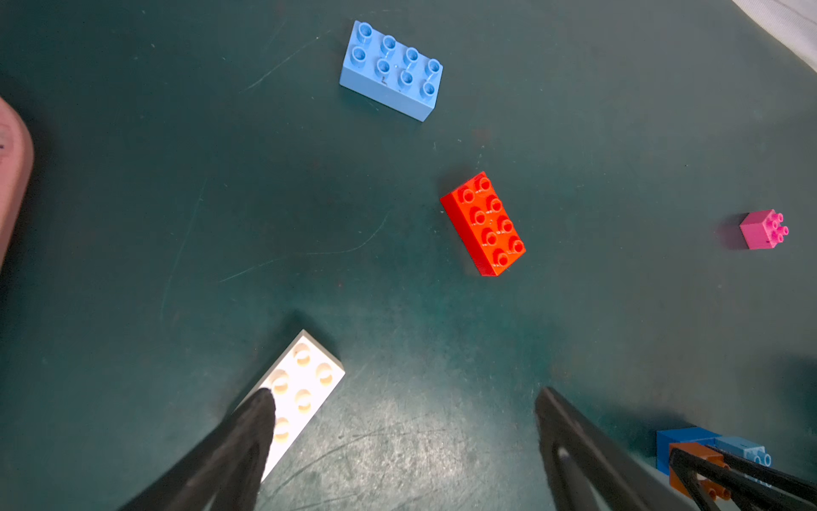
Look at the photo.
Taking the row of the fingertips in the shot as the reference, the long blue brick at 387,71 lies above it.
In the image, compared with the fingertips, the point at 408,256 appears higher.
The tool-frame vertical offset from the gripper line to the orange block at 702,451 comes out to 15.3 cm down.
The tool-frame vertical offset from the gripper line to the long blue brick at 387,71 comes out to 10.0 cm up.
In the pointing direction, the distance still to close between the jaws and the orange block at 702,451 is 7.4 cm.
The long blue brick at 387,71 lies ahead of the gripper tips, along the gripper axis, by 14.5 cm.
